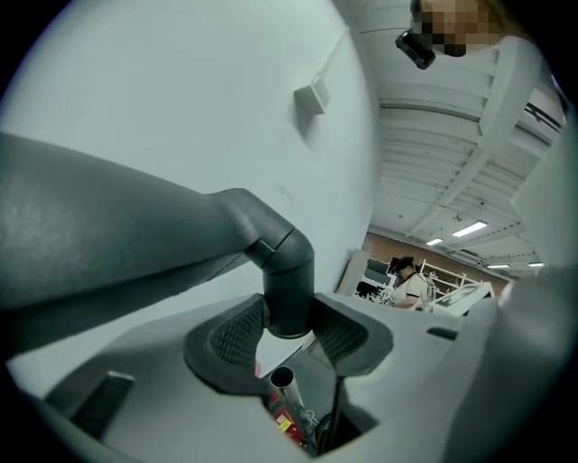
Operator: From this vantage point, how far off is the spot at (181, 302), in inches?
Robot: 7.5 in
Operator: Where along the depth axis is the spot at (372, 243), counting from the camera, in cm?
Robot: 457.4 cm
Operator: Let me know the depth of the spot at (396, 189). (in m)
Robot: 2.272 m
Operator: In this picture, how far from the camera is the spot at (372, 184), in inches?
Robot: 47.9 in
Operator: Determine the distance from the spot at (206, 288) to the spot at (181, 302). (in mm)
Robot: 53 mm
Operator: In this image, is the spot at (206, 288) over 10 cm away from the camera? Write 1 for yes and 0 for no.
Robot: 1
